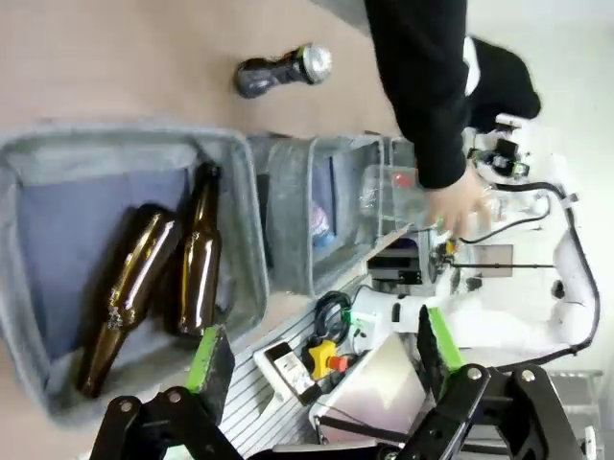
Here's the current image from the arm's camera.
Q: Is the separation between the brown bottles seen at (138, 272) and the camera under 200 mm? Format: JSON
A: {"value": false}
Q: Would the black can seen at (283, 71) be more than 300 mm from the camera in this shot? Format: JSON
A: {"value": true}
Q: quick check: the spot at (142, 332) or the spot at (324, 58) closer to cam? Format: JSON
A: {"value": "spot at (142, 332)"}
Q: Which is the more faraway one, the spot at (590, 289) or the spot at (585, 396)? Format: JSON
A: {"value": "spot at (585, 396)"}
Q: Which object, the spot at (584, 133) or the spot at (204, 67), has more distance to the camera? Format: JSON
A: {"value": "spot at (584, 133)"}
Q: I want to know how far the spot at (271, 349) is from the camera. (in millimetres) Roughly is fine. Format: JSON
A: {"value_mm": 717}
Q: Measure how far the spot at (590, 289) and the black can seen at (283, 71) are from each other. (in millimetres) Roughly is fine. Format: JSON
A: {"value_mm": 860}
